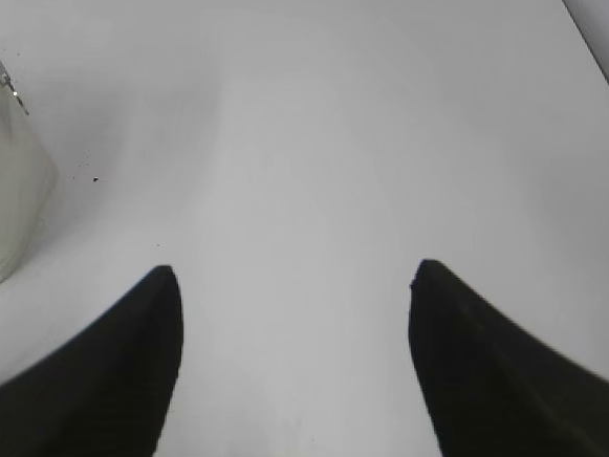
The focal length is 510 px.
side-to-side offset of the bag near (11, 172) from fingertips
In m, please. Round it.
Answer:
0.19 to the left
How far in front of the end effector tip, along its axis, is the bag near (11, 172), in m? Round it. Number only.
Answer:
0.23
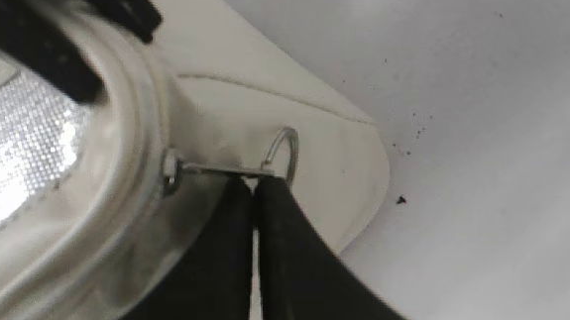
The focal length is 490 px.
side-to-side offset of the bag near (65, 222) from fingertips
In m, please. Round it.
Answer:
0.04 to the left
